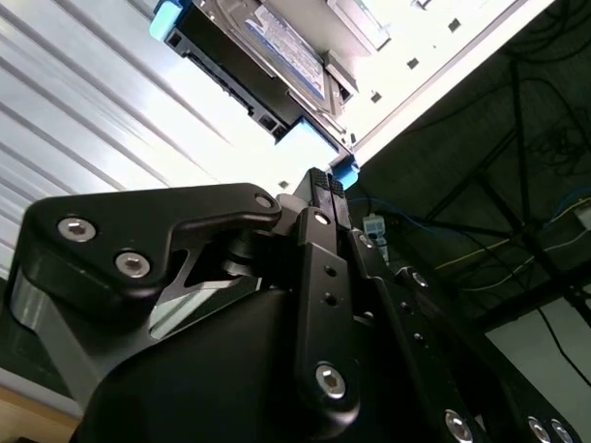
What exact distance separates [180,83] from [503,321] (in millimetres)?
1592

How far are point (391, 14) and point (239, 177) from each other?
0.195 metres

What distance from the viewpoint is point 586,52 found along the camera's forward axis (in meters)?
1.065

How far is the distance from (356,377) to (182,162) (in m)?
0.339

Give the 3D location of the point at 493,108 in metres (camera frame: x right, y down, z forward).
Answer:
(0.601, -0.342, 1.149)

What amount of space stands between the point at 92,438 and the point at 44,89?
377mm

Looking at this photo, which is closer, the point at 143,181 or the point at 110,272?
the point at 110,272

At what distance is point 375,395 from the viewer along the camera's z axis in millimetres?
75

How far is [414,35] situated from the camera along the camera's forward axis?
29.7 centimetres

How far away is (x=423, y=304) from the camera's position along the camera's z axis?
0.366ft

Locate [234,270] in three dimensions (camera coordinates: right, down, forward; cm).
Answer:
(-1.7, 1.4, 10.9)

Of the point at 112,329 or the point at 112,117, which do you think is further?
the point at 112,117

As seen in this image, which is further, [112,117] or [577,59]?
[577,59]

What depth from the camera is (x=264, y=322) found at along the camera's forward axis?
80mm

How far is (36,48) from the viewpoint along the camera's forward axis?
1.040 ft

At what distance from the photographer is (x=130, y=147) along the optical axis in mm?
366

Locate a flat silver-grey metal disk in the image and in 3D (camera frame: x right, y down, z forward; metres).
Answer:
(278, 50), at (-0.009, -0.094, 0.210)

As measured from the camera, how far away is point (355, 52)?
30.4 centimetres
